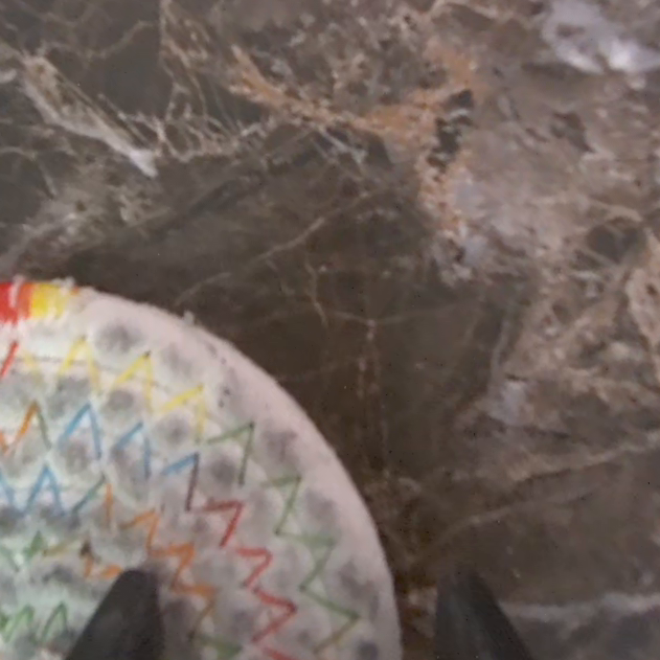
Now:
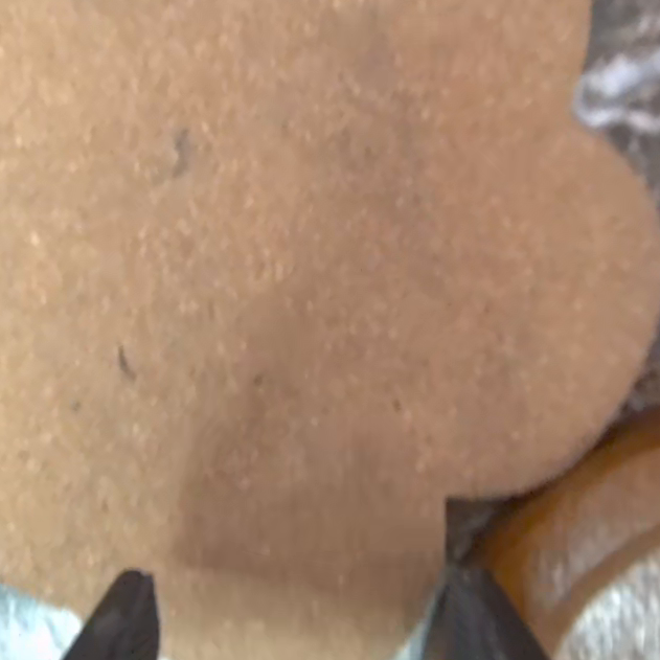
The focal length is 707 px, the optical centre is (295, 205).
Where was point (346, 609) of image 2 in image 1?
out of view
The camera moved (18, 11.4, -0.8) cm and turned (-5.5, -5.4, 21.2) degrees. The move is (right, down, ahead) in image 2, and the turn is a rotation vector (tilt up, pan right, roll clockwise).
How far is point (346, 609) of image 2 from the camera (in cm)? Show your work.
Same point in image 1: out of view, so can't triangulate
Estimated depth: about 10.4 cm
